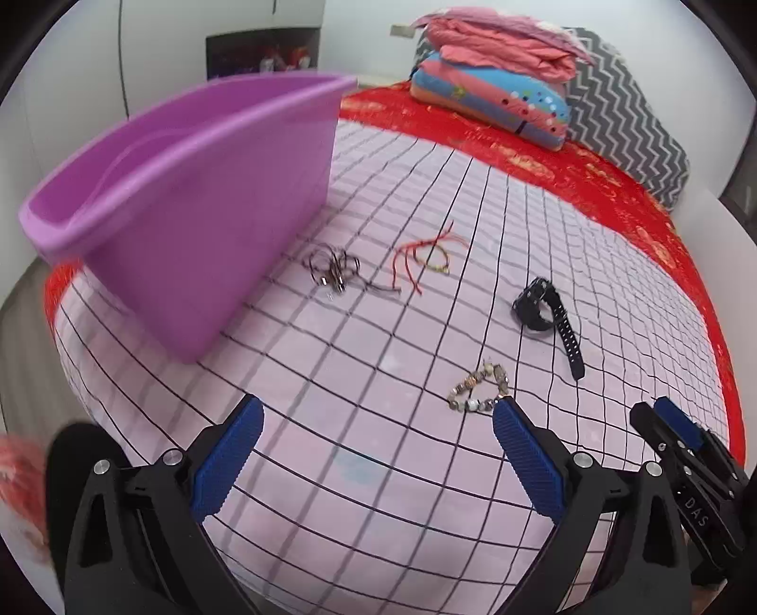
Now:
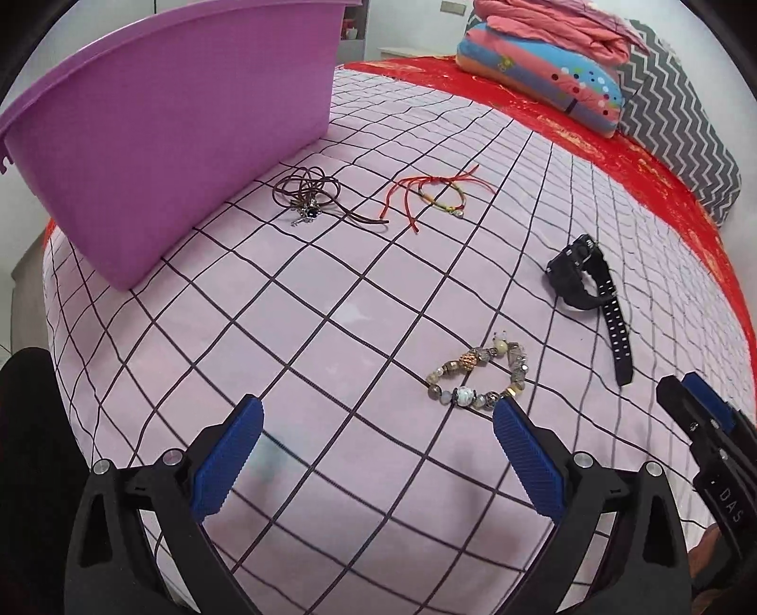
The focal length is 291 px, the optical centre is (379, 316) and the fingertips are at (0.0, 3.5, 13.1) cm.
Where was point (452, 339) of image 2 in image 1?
[458, 369]
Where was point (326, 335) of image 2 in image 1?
[379, 380]
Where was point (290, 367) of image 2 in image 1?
[362, 407]
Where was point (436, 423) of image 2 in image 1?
[458, 424]
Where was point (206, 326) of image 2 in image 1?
[289, 387]
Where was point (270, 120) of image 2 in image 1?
[288, 203]
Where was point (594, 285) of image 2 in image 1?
[550, 309]
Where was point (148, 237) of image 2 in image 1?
[209, 318]
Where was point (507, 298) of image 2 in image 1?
[488, 333]
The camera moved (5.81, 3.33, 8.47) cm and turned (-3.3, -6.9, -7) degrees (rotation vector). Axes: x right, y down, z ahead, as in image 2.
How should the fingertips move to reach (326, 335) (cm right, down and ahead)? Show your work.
In image 1: (379, 380)
Lens distortion: small
With the camera's turn undone = (379, 380) rotated by (3.3, 6.9, 7) degrees = (407, 365)
Disparity in x = 407 - 326 = 81 px
Pixels from centre = 407 - 379 = 28 px
Depth = (focal length * move right - pixels from centre * move ahead) / disparity = (291 * 5.81 - 28 * 8.47) / 81 = (1690.71 - 237.16) / 81 = 1453.55 / 81 = 17.9 cm
Right of the camera = (x - centre x) * depth / focal length = (326 - 379) * 17.9 / 291 = -3.3 cm
Down from the camera = (y - centre y) * depth / focal length = (335 - 316) * 17.9 / 291 = 1.2 cm
Offset = (right, down, depth) - fingertips = (-3.3, 1.2, 17.9) - (0.0, 3.5, 13.1) = (-3.3, -2.3, 4.8) cm
Would the fingertips close on that exact spot? no
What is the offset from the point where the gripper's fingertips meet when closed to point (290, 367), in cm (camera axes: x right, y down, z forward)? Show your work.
In image 1: (362, 407)
Lens distortion: small
With the camera's turn undone = (362, 407) rotated by (3.3, 6.9, 7) degrees = (387, 388)
Disparity in x = 387 - 290 = 97 px
Pixels from centre = 387 - 379 = 8 px
Depth = (focal length * move right - pixels from centre * move ahead) / disparity = (291 * 5.81 - 8 * 8.47) / 97 = (1690.71 - 67.76) / 97 = 1622.95 / 97 = 16.7 cm
Right of the camera: about -5.3 cm
Down from the camera: about 3.0 cm
Offset = (right, down, depth) - fingertips = (-5.3, 3.0, 16.7) - (0.0, 3.5, 13.1) = (-5.3, -0.5, 3.6) cm
Would the fingertips close on that exact spot? no
